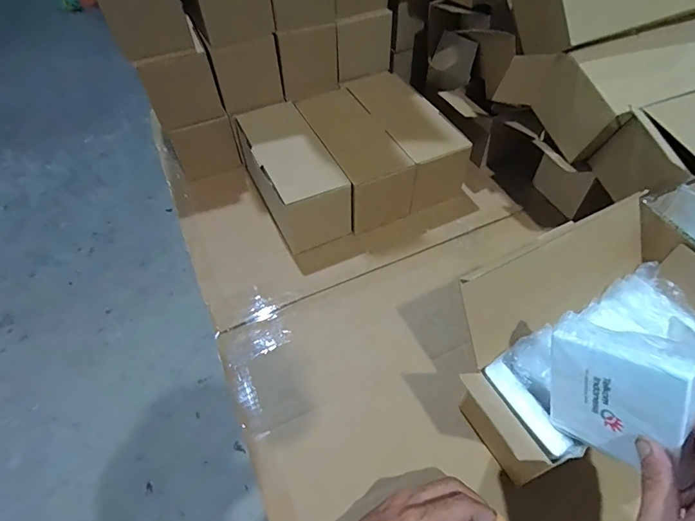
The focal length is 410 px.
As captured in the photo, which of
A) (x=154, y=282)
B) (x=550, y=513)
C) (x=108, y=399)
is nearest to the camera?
(x=550, y=513)

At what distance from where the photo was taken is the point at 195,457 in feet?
3.676

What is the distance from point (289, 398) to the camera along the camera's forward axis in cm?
45.5

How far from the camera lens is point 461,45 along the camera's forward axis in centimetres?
68.0

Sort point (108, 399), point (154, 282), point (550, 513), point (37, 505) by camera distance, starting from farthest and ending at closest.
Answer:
1. point (154, 282)
2. point (108, 399)
3. point (37, 505)
4. point (550, 513)

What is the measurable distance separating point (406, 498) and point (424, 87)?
669mm

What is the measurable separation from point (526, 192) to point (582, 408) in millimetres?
431

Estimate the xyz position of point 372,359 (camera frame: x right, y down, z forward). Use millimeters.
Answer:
(29, 116, 480)

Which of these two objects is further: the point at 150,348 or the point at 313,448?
the point at 150,348

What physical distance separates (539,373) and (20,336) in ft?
5.196

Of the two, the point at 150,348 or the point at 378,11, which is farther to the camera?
the point at 150,348

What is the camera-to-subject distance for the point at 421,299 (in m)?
0.527

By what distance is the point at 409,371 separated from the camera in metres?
0.470

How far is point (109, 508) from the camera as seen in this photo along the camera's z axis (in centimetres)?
104.8

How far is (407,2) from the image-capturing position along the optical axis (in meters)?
0.677

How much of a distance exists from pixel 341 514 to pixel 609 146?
1.662ft

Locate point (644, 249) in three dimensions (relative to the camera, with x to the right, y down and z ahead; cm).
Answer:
(30.2, -1.1, 41.6)

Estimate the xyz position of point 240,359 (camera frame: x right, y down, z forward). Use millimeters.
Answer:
(-124, 115, 477)

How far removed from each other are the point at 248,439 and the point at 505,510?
0.258 meters

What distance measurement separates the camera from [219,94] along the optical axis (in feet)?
1.977

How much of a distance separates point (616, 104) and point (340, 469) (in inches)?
18.93

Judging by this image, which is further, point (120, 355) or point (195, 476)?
point (120, 355)

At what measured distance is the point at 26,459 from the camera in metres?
1.124
